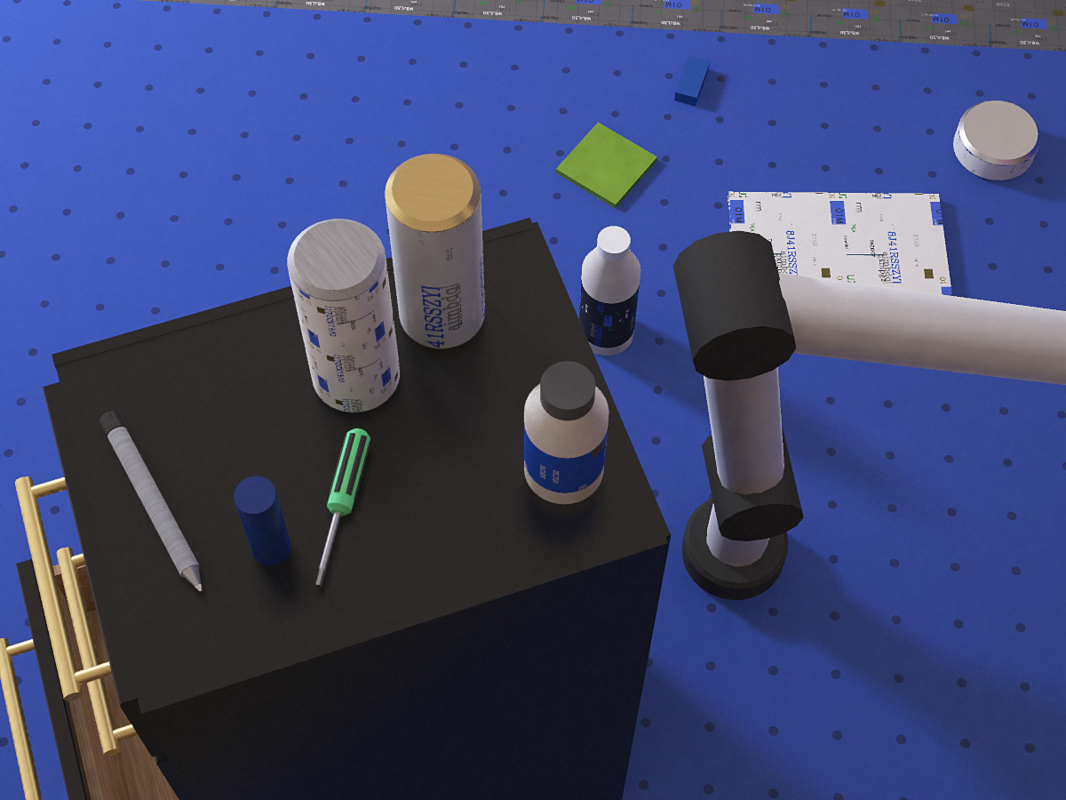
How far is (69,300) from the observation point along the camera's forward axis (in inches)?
67.24

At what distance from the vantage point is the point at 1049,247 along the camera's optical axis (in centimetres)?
174.6

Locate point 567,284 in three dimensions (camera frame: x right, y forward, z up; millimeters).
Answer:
(35, 1721, 116)

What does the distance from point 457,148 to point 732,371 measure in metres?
0.697

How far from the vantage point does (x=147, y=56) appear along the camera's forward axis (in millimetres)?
1861

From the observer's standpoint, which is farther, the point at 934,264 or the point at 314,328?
the point at 934,264

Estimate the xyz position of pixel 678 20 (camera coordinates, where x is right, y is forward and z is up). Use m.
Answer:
(0.245, 2.865, 0.638)

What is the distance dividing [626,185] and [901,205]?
284 mm

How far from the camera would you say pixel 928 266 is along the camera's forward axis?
5.647 feet

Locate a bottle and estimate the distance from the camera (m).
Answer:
(609, 292), 1.581 m

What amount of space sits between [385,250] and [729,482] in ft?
1.687

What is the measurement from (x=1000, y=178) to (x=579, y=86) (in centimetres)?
45.6

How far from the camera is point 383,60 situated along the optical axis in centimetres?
186.0

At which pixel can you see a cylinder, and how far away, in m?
(262,520), 0.923 m

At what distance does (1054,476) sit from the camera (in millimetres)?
1619

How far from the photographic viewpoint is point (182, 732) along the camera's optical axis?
97.5 centimetres

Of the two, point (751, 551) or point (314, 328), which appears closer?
point (314, 328)

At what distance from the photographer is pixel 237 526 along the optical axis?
987 millimetres

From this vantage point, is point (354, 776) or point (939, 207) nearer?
point (354, 776)
